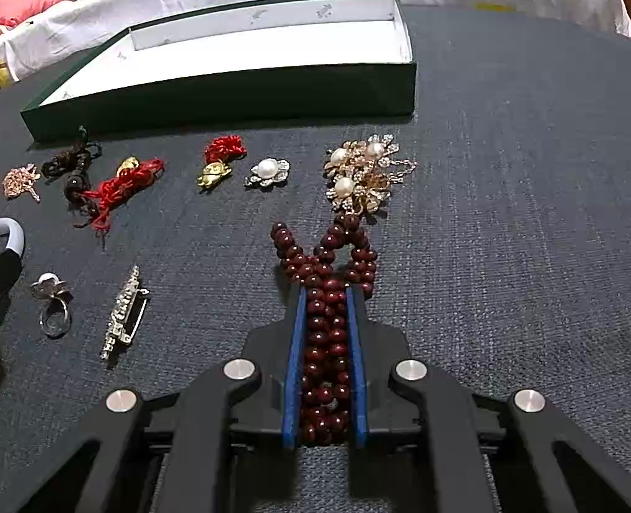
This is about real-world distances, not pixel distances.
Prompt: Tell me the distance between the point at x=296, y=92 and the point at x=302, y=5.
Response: 21 cm

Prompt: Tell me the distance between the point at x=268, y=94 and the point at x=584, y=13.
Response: 60 cm

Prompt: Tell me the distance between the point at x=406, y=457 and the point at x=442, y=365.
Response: 3 cm

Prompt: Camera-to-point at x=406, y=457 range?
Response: 10 cm

